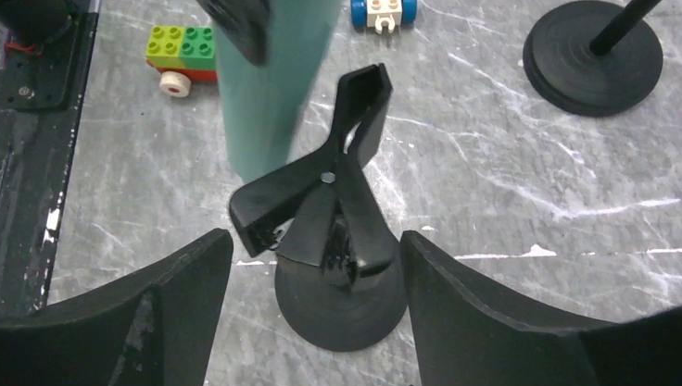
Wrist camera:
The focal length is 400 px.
Q: dist the surface at (583, 152) to the surface at (57, 259)?
A: 0.473 metres
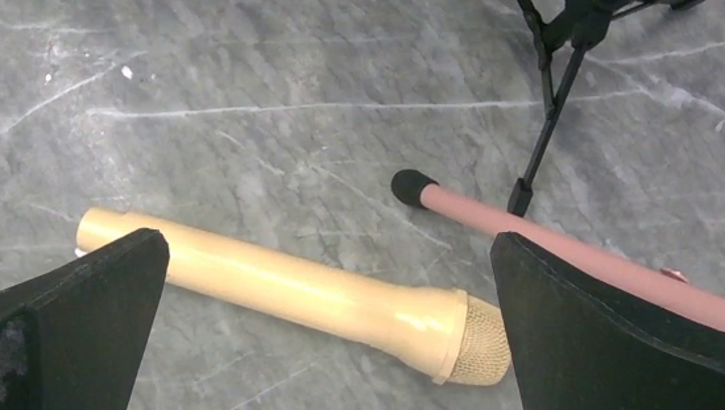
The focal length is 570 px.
Q: dist the surface at (291, 116) to the surface at (518, 29)?
A: 0.148 metres
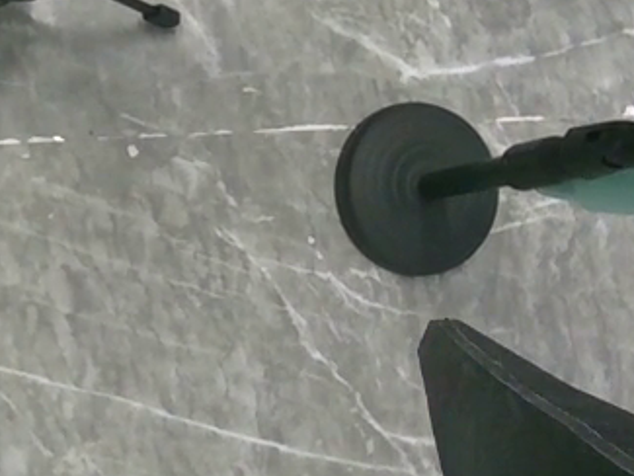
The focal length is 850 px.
Q: dist the surface at (488, 196) to the surface at (490, 231)?
A: 0.023 metres
